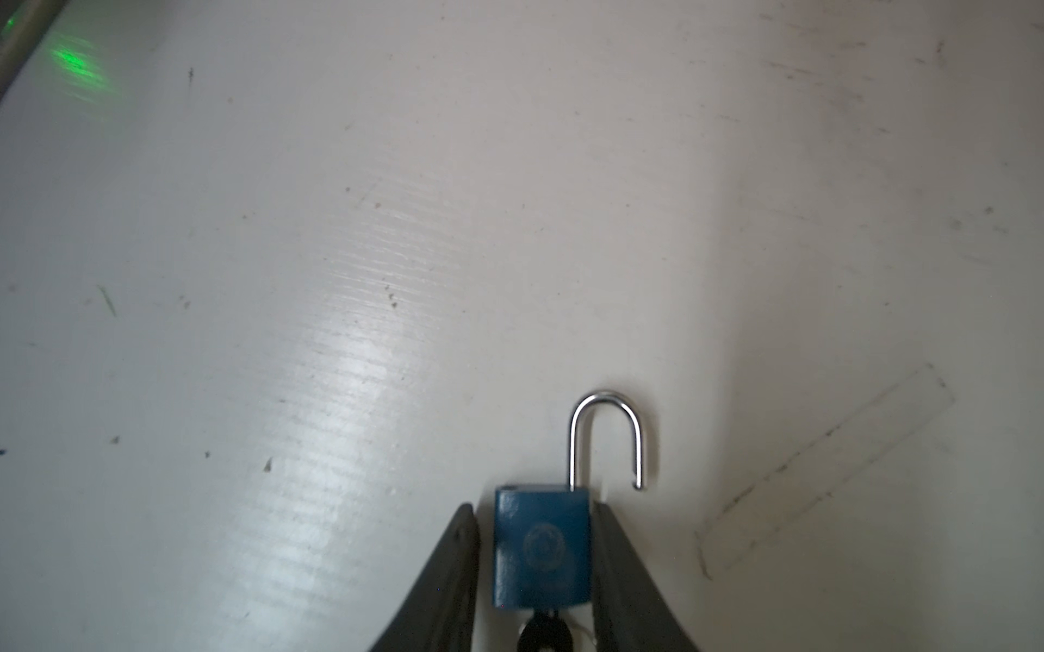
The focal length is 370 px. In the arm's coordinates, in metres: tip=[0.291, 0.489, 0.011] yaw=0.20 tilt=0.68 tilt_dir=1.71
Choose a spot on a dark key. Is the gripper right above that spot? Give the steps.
Dark key: pixel (545, 632)
Spot straight below the gripper: (531, 525)
Offset right in the image ≈ 0.003 m
Offset up in the image ≈ -0.023 m
Image right, in the arm's axes = (cos(yaw), sin(yaw)) = (cos(0.20), sin(0.20)) = (0.980, 0.199)
Image up, in the arm's axes = (-sin(yaw), cos(yaw)) = (-0.199, 0.980)
Move = offset right × image right + offset up × image up = 0.003 × (0.980, 0.199) + (-0.023) × (-0.199, 0.980) = (0.008, -0.022) m
New position = tip + move = (0.291, 0.489) + (0.008, -0.022) = (0.299, 0.467) m
Length of the move = √(0.008² + (-0.022)²) = 0.023 m
Lined up (within 0.02 m)? 0.023 ≥ 0.02, so no
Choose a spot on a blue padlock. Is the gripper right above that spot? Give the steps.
Blue padlock: pixel (542, 547)
Spot straight below the gripper: (531, 525)
Offset right in the image ≈ 0.002 m
Offset up in the image ≈ -0.004 m
Image right, in the arm's axes = (cos(yaw), sin(yaw)) = (cos(0.20), sin(0.20)) = (0.980, 0.199)
Image up, in the arm's axes = (-sin(yaw), cos(yaw)) = (-0.199, 0.980)
Move = offset right × image right + offset up × image up = 0.002 × (0.980, 0.199) + (-0.004) × (-0.199, 0.980) = (0.003, -0.004) m
New position = tip + move = (0.291, 0.489) + (0.003, -0.004) = (0.294, 0.485) m
Length of the move = √(0.003² + (-0.004)²) = 0.005 m
Lined up (within 0.02 m)? 0.005 < 0.02, so yes
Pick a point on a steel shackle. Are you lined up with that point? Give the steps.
Steel shackle: pixel (607, 435)
Spot straight below the gripper: (531, 525)
Offset right in the image ≈ 0.021 m
Offset up in the image ≈ 0.020 m
Image right, in the arm's axes = (cos(yaw), sin(yaw)) = (cos(0.20), sin(0.20)) = (0.980, 0.199)
Image up, in the arm's axes = (-sin(yaw), cos(yaw)) = (-0.199, 0.980)
Move = offset right × image right + offset up × image up = 0.021 × (0.980, 0.199) + 0.020 × (-0.199, 0.980) = (0.017, 0.024) m
New position = tip + move = (0.291, 0.489) + (0.017, 0.024) = (0.308, 0.513) m
Length of the move = √(0.017² + 0.024²) = 0.029 m
Lined up (within 0.02 m)? 0.029 ≥ 0.02, so no
